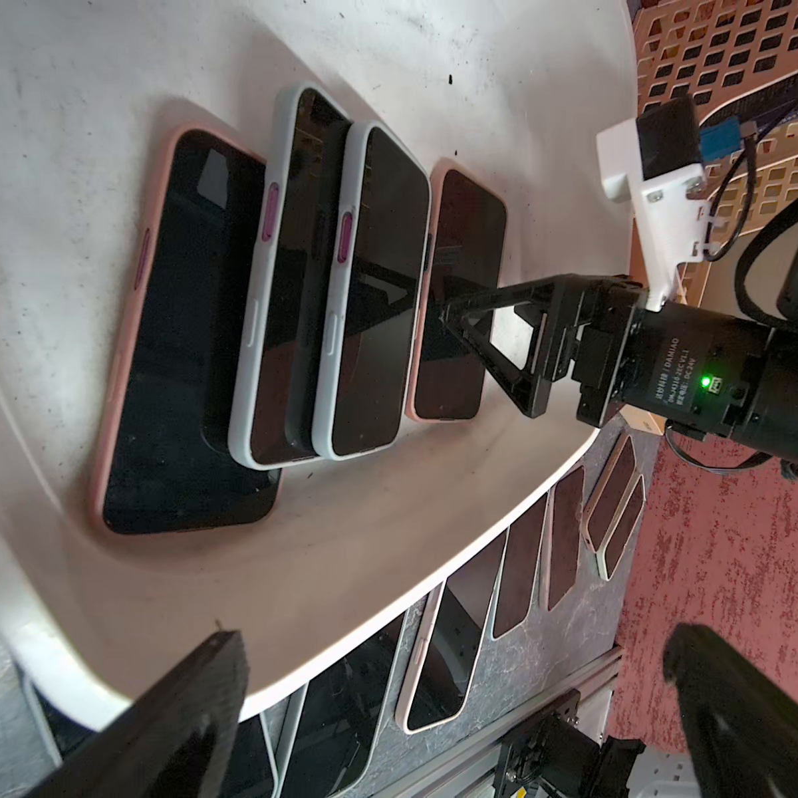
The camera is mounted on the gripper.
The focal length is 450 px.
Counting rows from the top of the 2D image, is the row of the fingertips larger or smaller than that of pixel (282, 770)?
smaller
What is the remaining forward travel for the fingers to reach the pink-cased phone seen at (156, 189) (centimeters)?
11.7
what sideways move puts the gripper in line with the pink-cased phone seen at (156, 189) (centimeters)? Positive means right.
-11.2
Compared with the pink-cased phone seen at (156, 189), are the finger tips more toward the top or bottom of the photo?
bottom
